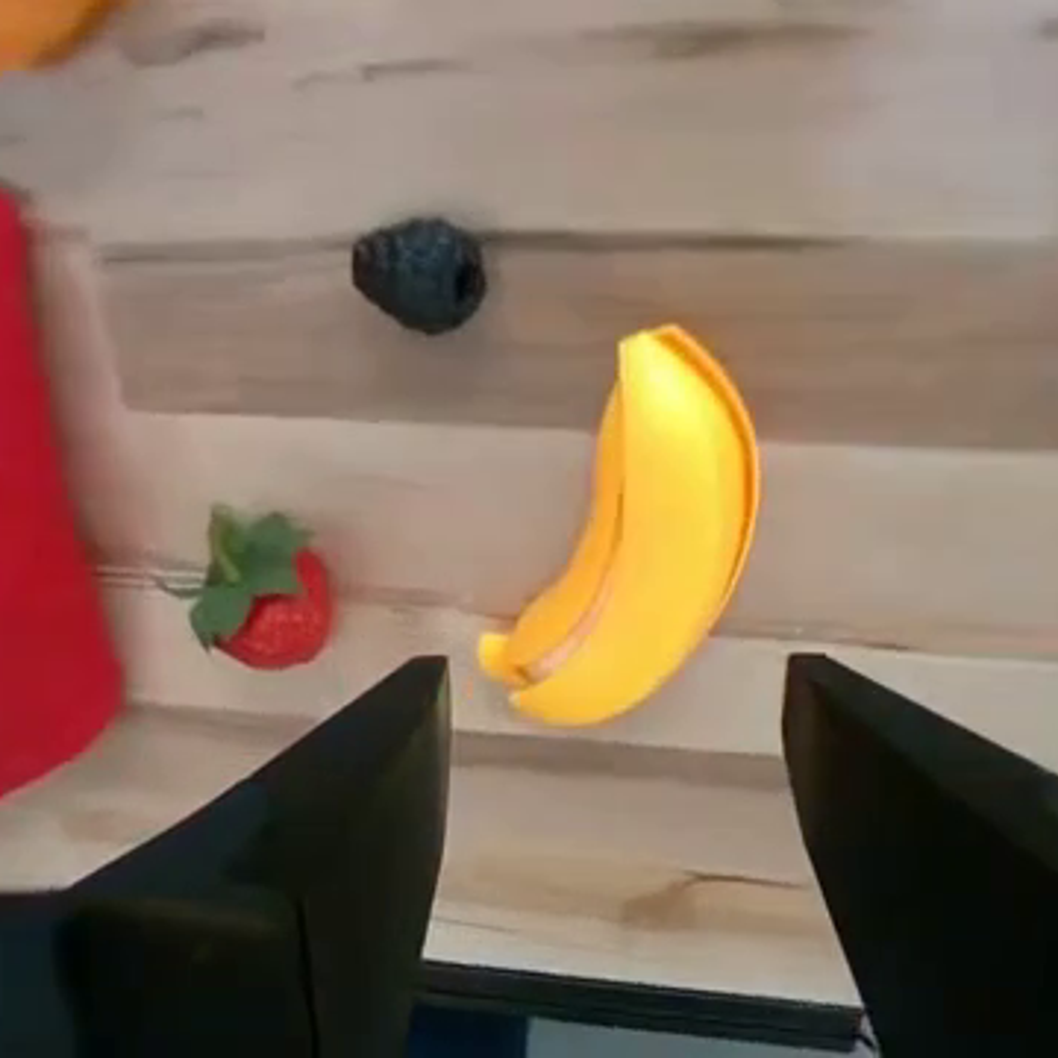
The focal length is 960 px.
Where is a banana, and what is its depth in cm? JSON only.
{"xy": [636, 530], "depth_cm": 19.2}
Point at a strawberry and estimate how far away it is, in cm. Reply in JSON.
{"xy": [265, 589], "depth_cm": 21.5}
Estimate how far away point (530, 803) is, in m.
0.27
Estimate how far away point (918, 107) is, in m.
0.18
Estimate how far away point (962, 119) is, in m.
0.18
